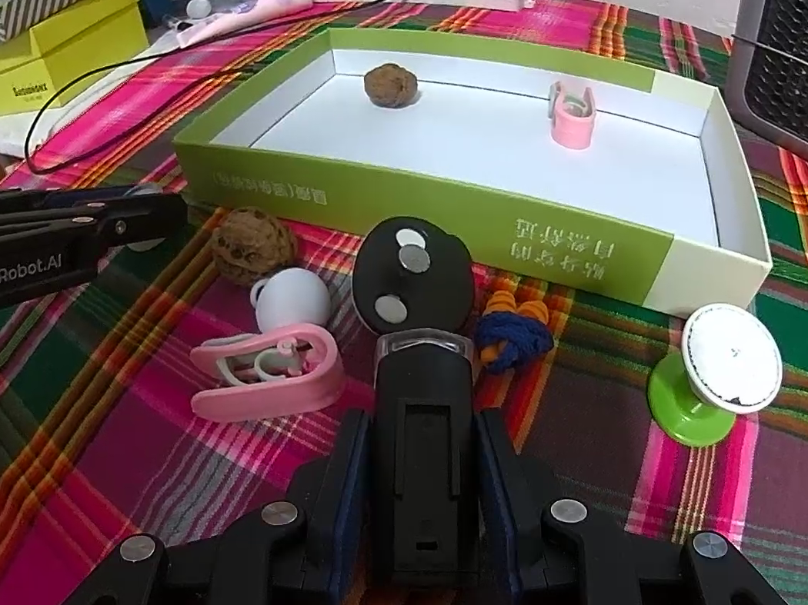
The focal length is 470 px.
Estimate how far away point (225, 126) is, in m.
0.21
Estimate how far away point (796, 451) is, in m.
0.12
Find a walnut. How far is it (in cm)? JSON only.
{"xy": [388, 84], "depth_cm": 23.6}
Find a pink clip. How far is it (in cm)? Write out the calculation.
Pixel: (255, 379)
Opposite edges: (258, 334), (272, 417)
Apparent size = sqrt((272 - 258)^2 + (417 - 334)^2) = 84 px
Real size ≈ 2.5 cm
Depth = focal length * real size / apparent size = 470 * 2.5 / 84 = 14.0 cm
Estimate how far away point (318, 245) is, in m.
0.18
